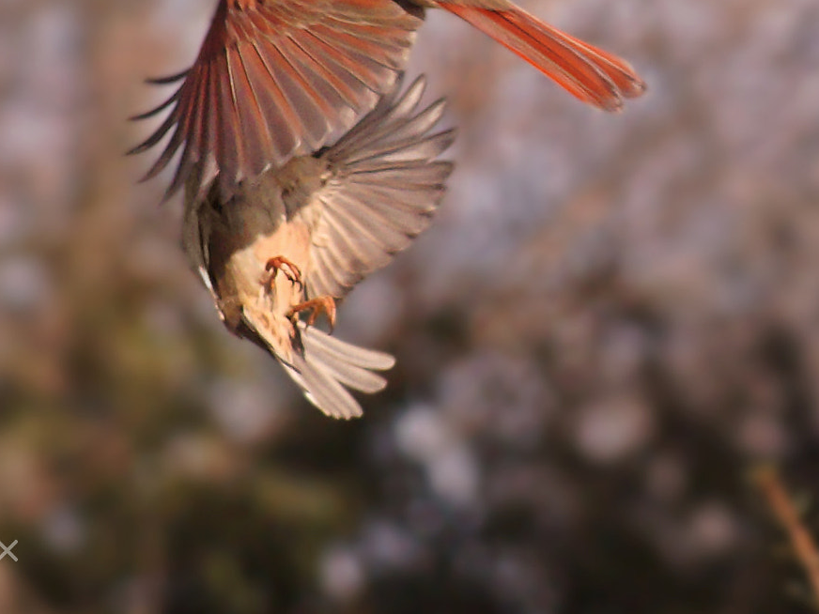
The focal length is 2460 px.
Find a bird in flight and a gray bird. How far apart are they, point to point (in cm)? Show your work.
Bird in flight: at (340, 22), depth ~ 106.1 cm
Gray bird: at (320, 240), depth ~ 111.6 cm
Gap in the image plane ~ 9.7 cm
Depth gap = 111.6 - 106.1 = 5.5 cm
Distance = sqrt(gap in the image plane**2 + depth gap**2) = sqrt(9.7**2 + 5.5**2) = 11.2 cm
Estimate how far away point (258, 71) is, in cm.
103.9
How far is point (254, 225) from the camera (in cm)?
106.6
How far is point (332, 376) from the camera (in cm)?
99.9
